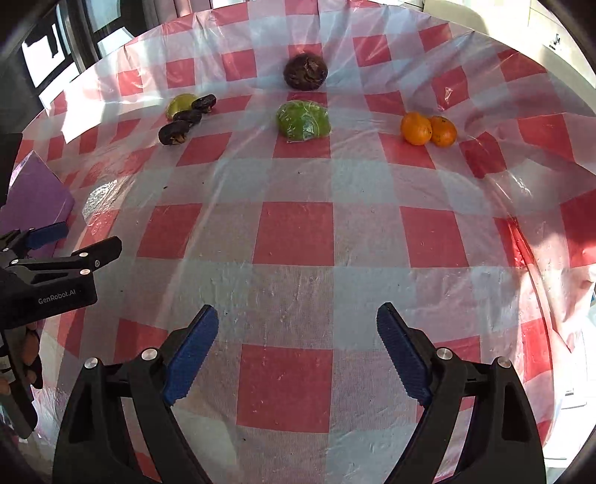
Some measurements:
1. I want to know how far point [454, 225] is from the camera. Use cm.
Approx. 16.7 centimetres
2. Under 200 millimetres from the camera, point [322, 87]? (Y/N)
N
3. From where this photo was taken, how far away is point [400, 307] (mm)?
Approx. 139 millimetres
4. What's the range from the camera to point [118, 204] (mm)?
Approx. 201 millimetres
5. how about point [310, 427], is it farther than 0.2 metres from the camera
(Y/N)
N
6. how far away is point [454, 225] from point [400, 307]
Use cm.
Approx. 9.5 centimetres
